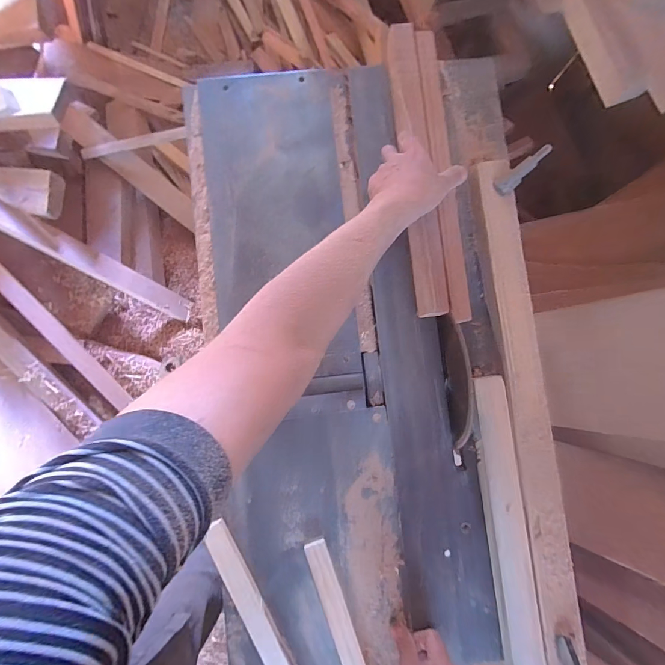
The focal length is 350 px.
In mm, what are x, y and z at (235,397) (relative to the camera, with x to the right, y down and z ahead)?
(-55, 37, 199)

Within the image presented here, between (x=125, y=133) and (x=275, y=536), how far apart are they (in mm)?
1355

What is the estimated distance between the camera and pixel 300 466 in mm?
519

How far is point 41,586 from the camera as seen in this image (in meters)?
0.114

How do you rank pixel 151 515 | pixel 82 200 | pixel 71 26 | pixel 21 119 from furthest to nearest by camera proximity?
1. pixel 71 26
2. pixel 82 200
3. pixel 21 119
4. pixel 151 515

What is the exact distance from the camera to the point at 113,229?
1.091 metres

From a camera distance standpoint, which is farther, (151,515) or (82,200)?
(82,200)

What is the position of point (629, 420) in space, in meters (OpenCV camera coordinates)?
(0.520, 0.154, 0.620)

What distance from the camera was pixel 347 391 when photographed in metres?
0.531

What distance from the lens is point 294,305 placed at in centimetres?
26.4

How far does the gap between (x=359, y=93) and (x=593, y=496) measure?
0.825 metres

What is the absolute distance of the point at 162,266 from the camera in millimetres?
1163

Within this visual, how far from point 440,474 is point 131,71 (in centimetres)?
167.1

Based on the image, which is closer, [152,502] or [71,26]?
[152,502]

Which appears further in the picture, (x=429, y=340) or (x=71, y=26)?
(x=71, y=26)

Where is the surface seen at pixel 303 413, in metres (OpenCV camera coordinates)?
(-0.042, 0.120, 0.524)

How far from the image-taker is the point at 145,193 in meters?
1.113

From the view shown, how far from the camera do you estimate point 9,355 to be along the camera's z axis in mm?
823

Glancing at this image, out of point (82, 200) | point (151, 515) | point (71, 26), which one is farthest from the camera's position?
point (71, 26)

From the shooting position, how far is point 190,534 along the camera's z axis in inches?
6.49

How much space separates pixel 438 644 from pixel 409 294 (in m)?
0.477

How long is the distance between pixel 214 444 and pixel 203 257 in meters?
0.430

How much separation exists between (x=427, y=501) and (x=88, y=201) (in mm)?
1220
